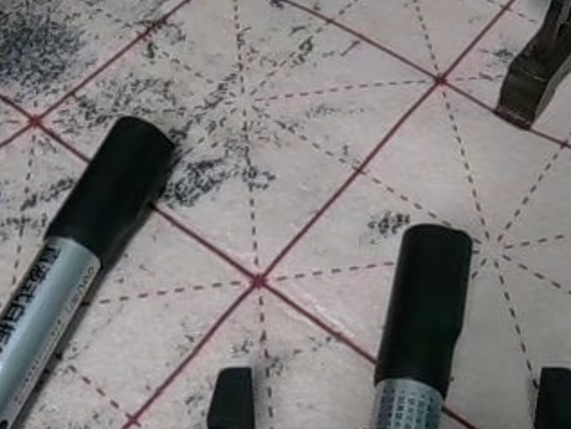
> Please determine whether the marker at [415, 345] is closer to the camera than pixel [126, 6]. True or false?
true
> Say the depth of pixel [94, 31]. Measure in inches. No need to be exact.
11 inches
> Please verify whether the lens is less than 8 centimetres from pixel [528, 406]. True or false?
false
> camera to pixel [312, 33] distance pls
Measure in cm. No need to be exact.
26 centimetres
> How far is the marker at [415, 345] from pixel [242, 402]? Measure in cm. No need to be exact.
5 centimetres
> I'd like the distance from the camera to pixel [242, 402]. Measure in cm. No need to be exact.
16 centimetres
